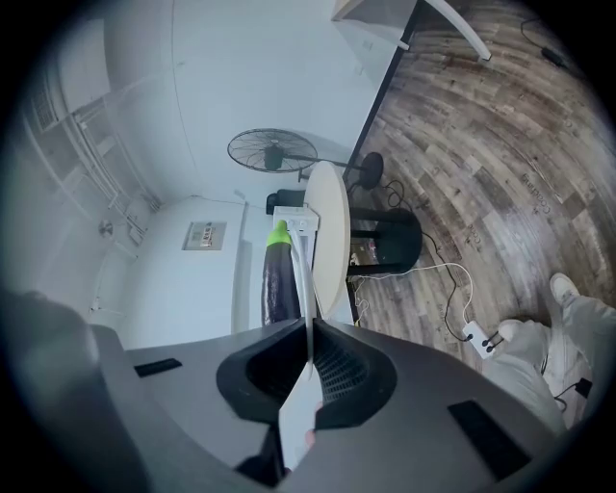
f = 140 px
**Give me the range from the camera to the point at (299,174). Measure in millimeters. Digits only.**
1838

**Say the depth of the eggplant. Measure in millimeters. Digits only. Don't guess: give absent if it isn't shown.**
139

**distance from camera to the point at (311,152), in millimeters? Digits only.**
1257

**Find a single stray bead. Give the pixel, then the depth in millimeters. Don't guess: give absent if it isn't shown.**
absent

